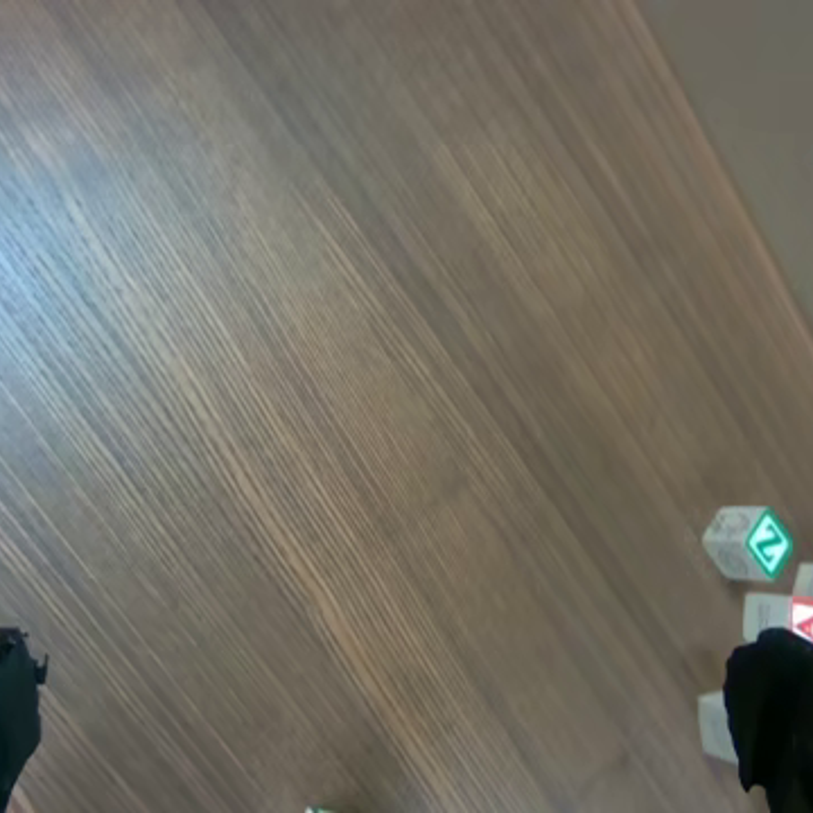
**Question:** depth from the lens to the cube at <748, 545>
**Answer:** Roughly 0.390 meters

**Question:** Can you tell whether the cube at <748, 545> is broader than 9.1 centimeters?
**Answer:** No

